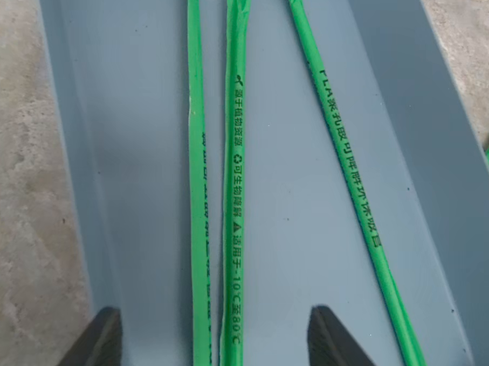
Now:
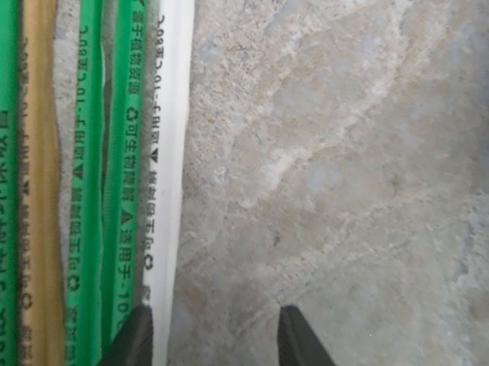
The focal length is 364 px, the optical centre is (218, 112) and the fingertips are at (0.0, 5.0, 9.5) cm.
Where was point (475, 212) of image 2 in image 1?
[29, 115]
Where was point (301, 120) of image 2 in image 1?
out of view
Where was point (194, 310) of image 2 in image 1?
out of view
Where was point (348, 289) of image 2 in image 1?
out of view
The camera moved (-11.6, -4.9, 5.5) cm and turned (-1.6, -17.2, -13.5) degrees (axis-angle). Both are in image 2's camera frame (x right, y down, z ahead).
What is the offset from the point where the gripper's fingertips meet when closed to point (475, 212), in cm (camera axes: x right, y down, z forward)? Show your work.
Same point in image 1: (29, 115)
Lens distortion: small
Without the rotation = (29, 115) rotated by (1.6, 17.2, 13.5) degrees = (156, 77)
Shift in x = 156 - 475 = -319 px
Pixels from centre = 156 - 218 = -62 px
Depth = (focal length · move right - pixels from centre · move ahead) / shift = (364 · (-11.6) - (-62) · 5.5) / (-319) = (-4222.4 - (-341)) / (-319) = -3881.4 / (-319) = 12.2 cm
Right of the camera ≈ 8.6 cm
Down from the camera ≈ 3.1 cm
Offset = (right, down, depth) - fingertips = (8.6, 3.1, 12.2) - (0.0, 5.0, 9.5) = (8.6, -1.9, 2.7) cm
If I closed now, would that point be between the fingertips? no
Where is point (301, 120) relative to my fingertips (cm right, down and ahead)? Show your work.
Same point in image 1: out of view, so can't triangulate
Depth ≈ 12.3 cm
Right of the camera = (x - centre x) · depth / focal length = (301 - 218) · 12.3 / 364 = 2.8 cm
Down from the camera = (y - centre y) · depth / focal length = (120 - 112) · 12.3 / 364 = 0.3 cm
Offset = (right, down, depth) - fingertips = (2.8, 0.3, 12.3) - (0.0, 5.0, 9.5) = (2.8, -4.7, 2.8) cm
If I closed now, would that point be between the fingertips? no
